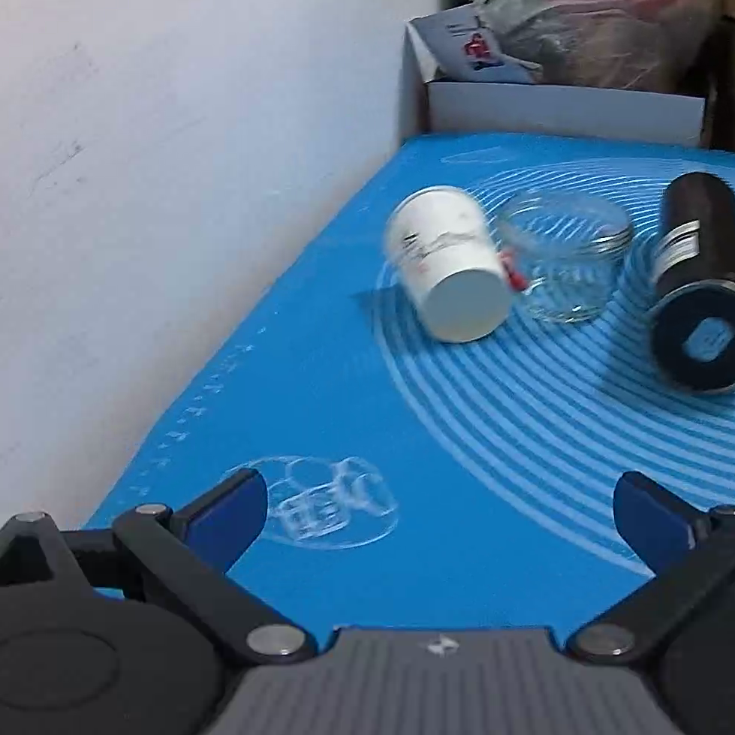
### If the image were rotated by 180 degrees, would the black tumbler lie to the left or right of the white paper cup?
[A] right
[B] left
[B] left

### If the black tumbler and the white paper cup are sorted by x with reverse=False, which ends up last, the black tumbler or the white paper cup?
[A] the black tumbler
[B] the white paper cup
[A] the black tumbler

